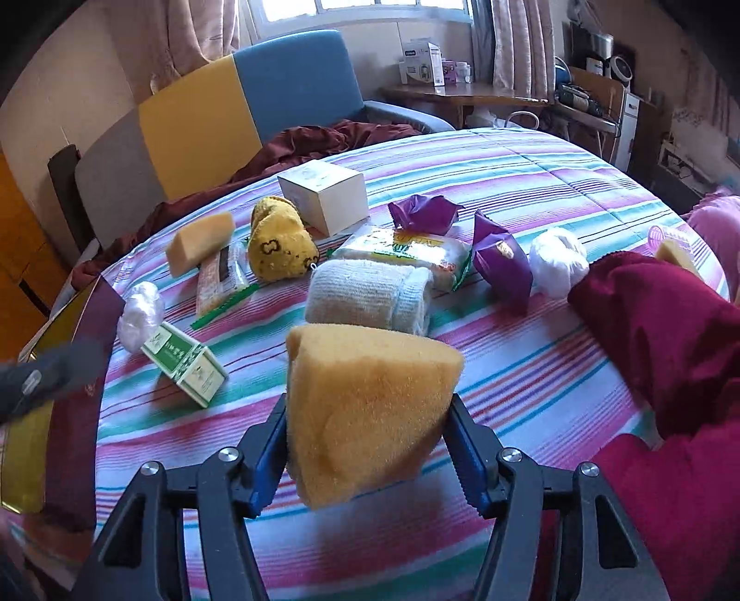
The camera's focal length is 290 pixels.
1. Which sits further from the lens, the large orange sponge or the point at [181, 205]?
the point at [181, 205]
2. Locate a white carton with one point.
[326, 197]
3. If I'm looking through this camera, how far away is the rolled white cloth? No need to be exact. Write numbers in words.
fifteen centimetres
